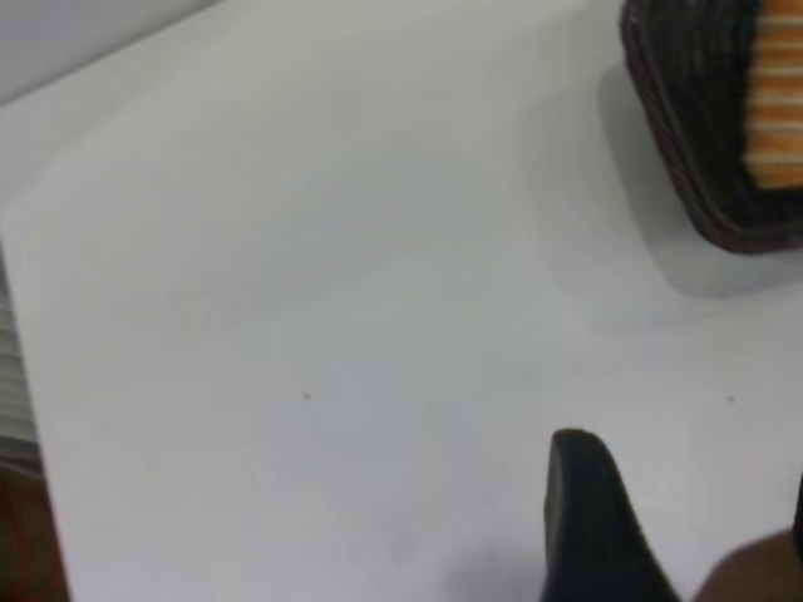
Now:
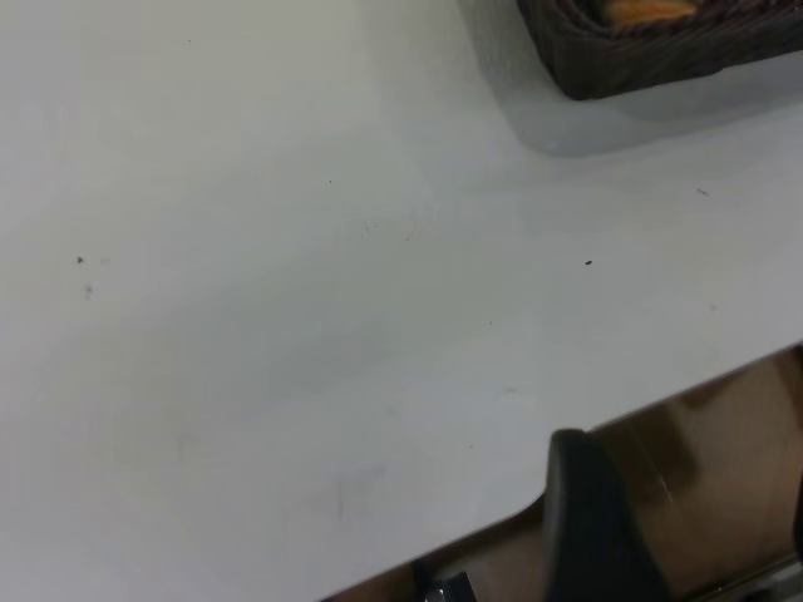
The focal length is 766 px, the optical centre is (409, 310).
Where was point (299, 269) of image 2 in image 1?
[477, 403]
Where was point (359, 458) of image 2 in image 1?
[533, 571]
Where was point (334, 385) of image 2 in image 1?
[510, 507]
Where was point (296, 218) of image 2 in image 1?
[473, 358]
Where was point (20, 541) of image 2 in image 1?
out of view
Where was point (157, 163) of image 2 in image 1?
[359, 310]
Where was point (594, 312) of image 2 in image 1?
[737, 447]
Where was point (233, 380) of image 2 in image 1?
[429, 500]
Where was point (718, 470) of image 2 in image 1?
out of view
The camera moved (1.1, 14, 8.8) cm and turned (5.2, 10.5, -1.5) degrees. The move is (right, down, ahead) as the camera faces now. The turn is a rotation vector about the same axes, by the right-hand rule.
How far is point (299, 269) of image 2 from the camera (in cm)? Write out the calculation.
Same point in image 1: (477, 403)
Lens distortion: small
Corrected for the turn = (477, 403) rotated by (-5.2, -10.5, 1.5) degrees = (333, 475)
Shift in y = 475 - 269 = 206 px
Pixels from centre = 475 - 310 = 165 px
Depth = (focal length * move down - pixels from centre * move ahead) / shift = (766 * 14 - 165 * 8.8) / 206 = (10724 - 1452) / 206 = 9272 / 206 = 45.0 cm
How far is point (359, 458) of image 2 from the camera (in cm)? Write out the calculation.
Same point in image 1: (533, 571)
Lens distortion: small
Corrected for the turn = (533, 571) rotated by (-5.2, -10.5, 1.5) degrees = (385, 649)
Shift in y = 649 - 458 = 191 px
Pixels from centre = 649 - 310 = 339 px
Depth = (focal length * move down - pixels from centre * move ahead) / shift = (766 * 14 - 339 * 8.8) / 191 = (10724 - 2983.2) / 191 = 7740.8 / 191 = 40.5 cm
